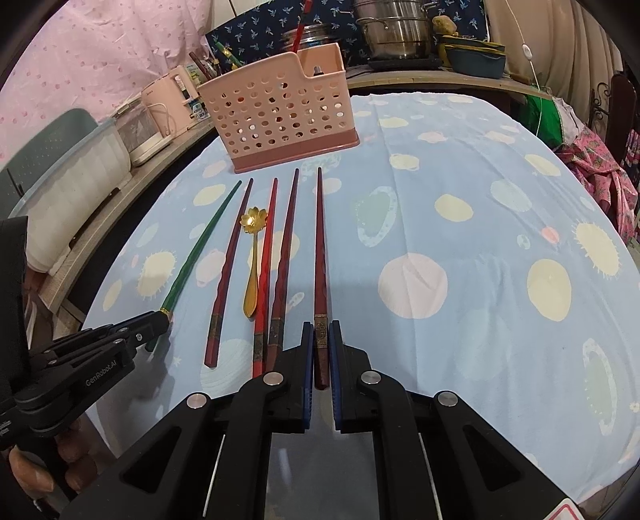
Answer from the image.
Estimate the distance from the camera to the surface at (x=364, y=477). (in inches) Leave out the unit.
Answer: 3.4
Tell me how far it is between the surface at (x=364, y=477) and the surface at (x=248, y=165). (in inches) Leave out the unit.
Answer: 14.3
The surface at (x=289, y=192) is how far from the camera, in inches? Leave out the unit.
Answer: 10.1
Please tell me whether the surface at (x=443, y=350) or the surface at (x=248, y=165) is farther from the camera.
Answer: surface at (x=248, y=165)
